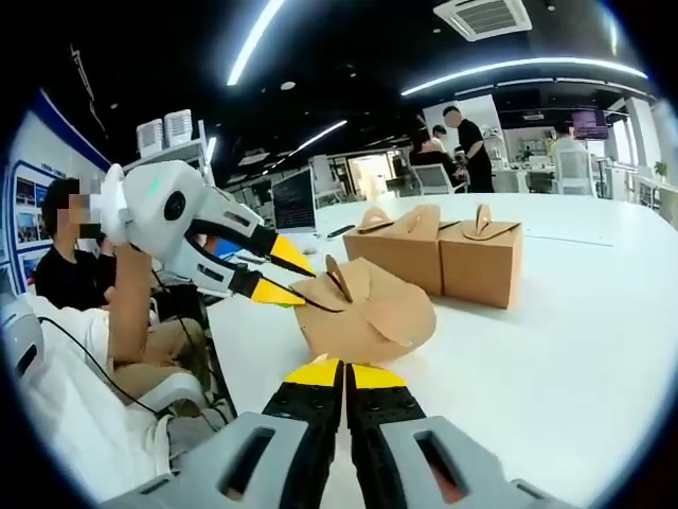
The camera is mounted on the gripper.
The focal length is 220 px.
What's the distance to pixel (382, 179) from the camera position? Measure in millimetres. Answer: 5306 millimetres
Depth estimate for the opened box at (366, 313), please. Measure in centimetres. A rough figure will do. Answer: 17 centimetres
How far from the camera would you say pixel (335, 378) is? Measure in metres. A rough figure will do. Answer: 0.09 metres
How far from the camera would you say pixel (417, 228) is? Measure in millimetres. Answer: 295 millimetres
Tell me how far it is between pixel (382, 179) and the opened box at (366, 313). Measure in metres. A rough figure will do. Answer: 5.59 metres
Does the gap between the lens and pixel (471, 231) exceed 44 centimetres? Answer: no
